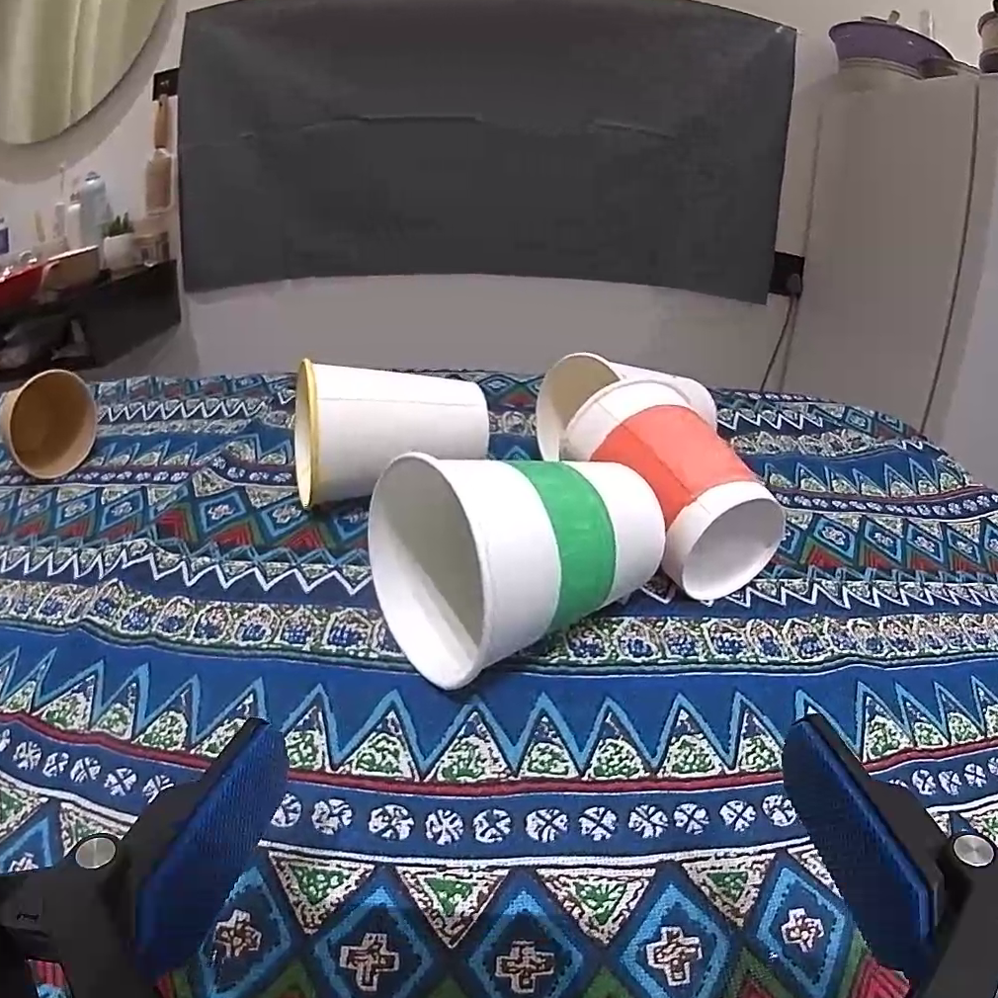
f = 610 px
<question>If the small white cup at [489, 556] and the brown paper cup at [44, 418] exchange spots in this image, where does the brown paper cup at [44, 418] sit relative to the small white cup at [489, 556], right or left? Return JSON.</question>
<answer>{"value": "right"}</answer>
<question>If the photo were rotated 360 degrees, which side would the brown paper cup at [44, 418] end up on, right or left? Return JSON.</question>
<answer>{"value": "left"}</answer>
